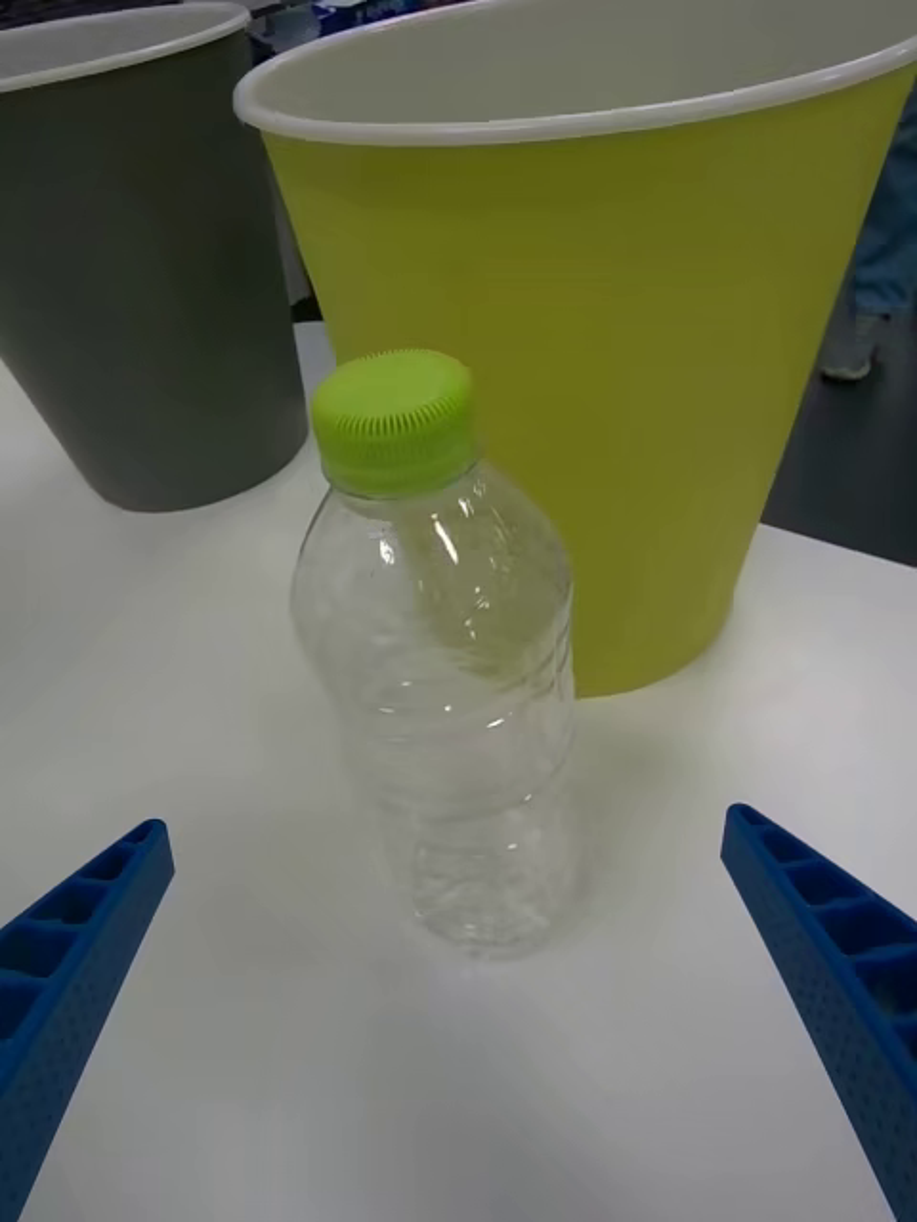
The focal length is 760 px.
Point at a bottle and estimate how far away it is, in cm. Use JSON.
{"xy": [440, 625], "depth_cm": 14.8}
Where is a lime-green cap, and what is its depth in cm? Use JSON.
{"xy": [411, 422], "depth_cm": 12.9}
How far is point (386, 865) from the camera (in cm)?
29.4
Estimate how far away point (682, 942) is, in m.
0.258
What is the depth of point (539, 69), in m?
0.310
